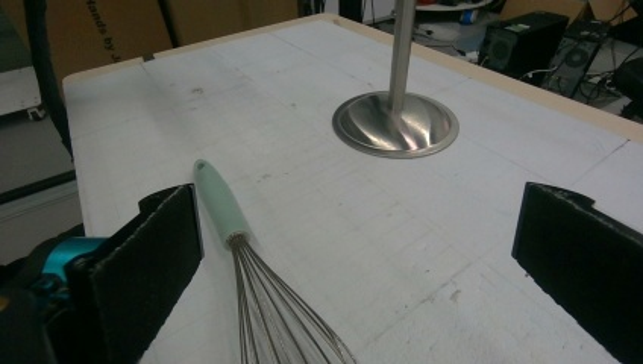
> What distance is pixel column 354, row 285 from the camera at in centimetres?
Approx. 23.5 centimeters.
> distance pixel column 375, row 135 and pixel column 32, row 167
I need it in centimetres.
Approx. 166.1 centimeters.
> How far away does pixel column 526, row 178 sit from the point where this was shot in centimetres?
Approx. 31.0 centimeters.
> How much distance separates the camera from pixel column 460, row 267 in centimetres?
Approx. 24.2 centimeters.
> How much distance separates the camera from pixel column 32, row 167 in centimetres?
Approx. 140.3 centimeters.
